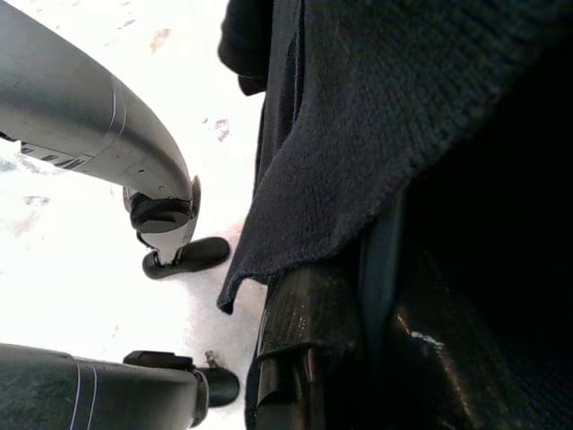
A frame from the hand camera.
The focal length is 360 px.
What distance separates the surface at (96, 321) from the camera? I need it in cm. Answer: About 70.4 centimeters.
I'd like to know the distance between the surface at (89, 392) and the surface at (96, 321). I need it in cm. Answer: Straight line: 52.7 centimeters.
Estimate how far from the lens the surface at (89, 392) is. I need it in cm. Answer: Around 24.5 centimeters.
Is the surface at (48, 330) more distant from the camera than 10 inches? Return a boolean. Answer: True
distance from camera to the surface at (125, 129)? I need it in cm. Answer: That's 31.1 centimeters.
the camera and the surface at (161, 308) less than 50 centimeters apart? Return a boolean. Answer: False
